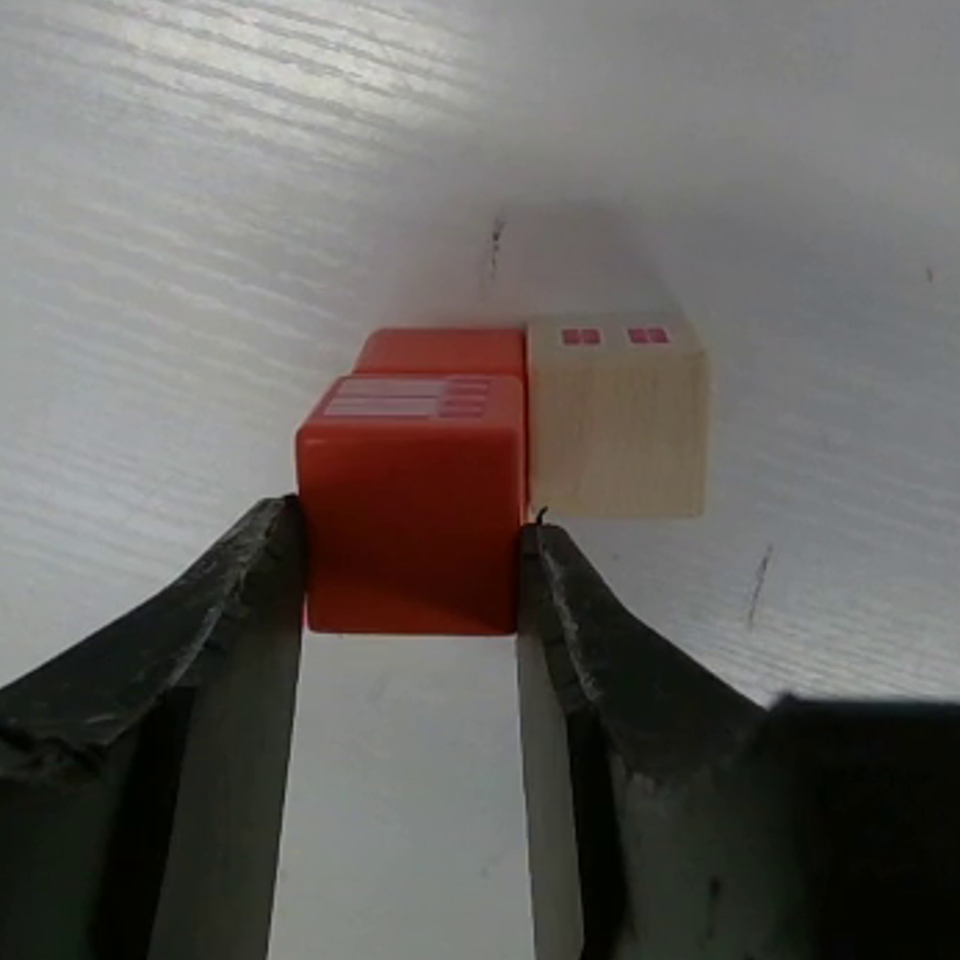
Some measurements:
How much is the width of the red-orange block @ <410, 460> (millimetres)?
30 mm or so.

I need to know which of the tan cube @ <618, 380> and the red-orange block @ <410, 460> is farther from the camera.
I think the tan cube.

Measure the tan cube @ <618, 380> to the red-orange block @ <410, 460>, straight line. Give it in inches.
About 2.0 in.

